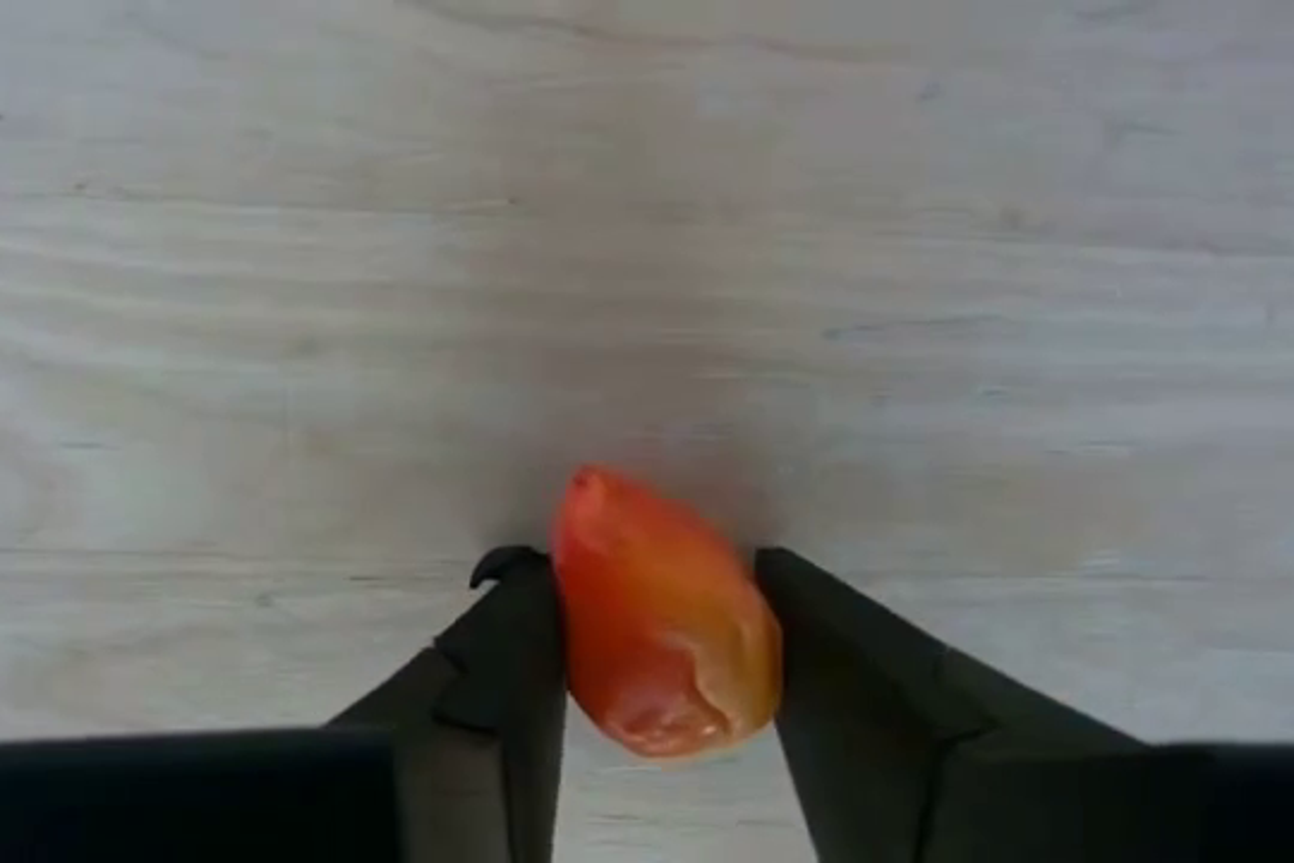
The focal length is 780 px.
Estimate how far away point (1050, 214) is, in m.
0.086
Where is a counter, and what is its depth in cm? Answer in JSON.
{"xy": [178, 286], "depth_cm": 9.1}
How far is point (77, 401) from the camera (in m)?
0.097
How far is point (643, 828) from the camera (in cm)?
11.9
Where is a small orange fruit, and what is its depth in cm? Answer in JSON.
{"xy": [662, 614], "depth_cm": 8.7}
